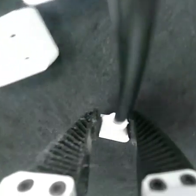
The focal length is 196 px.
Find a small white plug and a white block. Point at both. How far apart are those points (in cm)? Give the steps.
Small white plug: pixel (114, 128), depth: about 12.3 cm
White block: pixel (18, 48), depth: about 10.5 cm
Offset in the image plane: about 6.8 cm
Depth offset = 12.3 - 10.5 = 1.8 cm
Straight-line distance = sqrt(offset in the image plane^2 + depth offset^2) = sqrt(6.8^2 + 1.8^2) = 7.0 cm
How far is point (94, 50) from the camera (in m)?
0.12
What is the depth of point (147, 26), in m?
0.11
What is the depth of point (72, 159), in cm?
8.8
